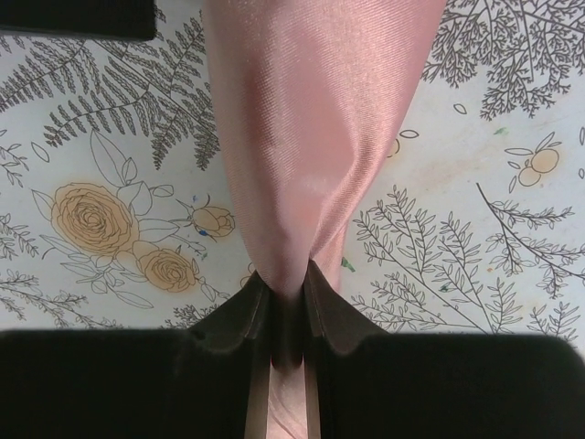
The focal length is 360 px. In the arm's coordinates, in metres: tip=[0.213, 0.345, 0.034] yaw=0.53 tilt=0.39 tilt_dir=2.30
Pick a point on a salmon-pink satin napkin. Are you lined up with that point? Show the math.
Salmon-pink satin napkin: at (315, 77)
Spot straight below the gripper: (293, 246)
Error right in the image: about 0.010 m
Error up in the image: about 0.076 m
Image right, in the arm's axes = (cos(yaw), sin(yaw)) = (cos(0.53), sin(0.53)) = (0.863, 0.506)
Image up, in the arm's axes = (-sin(yaw), cos(yaw)) = (-0.506, 0.863)
Move = error right * image right + error up * image up = 0.010 * (0.863, 0.506) + 0.076 * (-0.506, 0.863) = (-0.030, 0.071) m
Goal = tip + move = (0.213, 0.345) + (-0.030, 0.071) = (0.183, 0.416) m
Distance to move = sqrt((-0.030)^2 + 0.071^2) = 0.077 m
Lined up (within 0.02 m)? 0.077 >= 0.02, so no
